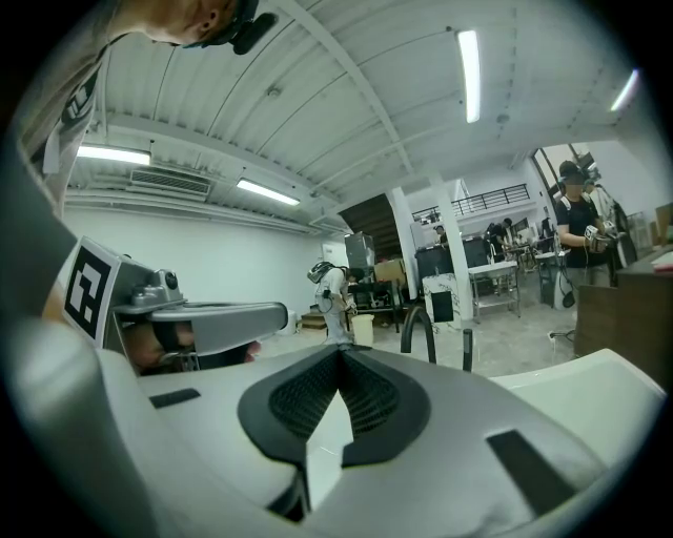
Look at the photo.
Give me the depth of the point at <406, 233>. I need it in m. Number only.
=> 3.38
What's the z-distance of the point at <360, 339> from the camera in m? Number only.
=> 2.16
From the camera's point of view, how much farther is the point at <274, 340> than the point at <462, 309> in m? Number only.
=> 0.71
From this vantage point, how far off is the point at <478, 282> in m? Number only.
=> 2.19
